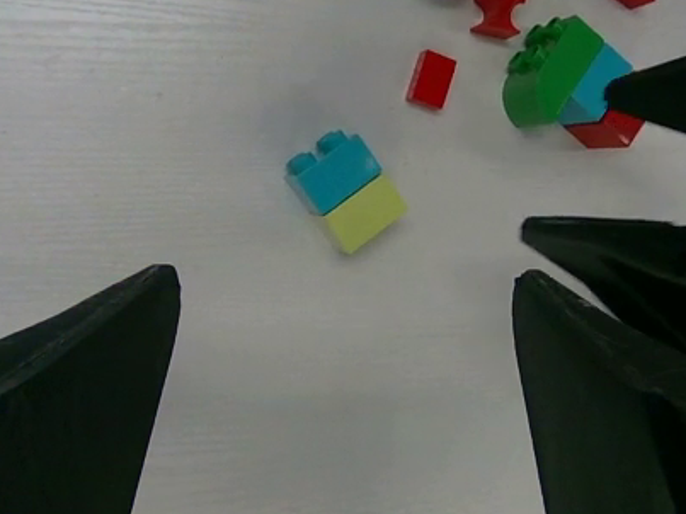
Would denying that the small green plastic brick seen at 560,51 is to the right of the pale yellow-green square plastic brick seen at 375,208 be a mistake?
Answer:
Yes.
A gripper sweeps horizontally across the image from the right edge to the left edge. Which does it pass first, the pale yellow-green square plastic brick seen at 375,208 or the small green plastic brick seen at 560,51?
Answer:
The small green plastic brick.
